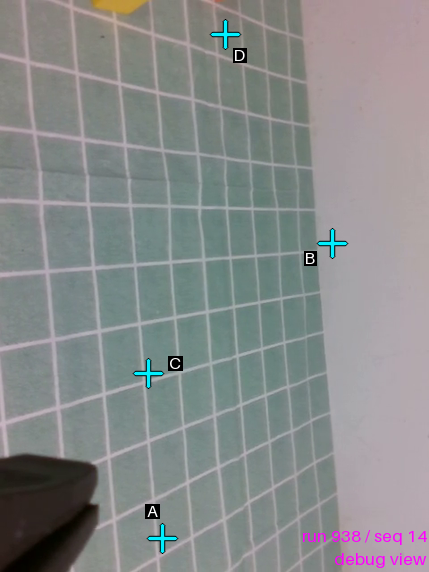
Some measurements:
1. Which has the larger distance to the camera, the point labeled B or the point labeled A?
the point labeled B
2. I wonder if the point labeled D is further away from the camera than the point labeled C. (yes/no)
yes
